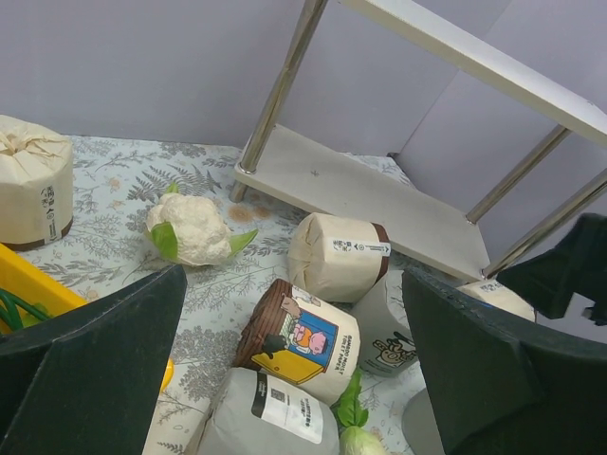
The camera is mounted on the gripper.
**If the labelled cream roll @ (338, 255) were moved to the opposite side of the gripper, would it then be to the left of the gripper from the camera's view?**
Yes

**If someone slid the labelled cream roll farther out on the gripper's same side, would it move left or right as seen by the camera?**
Right

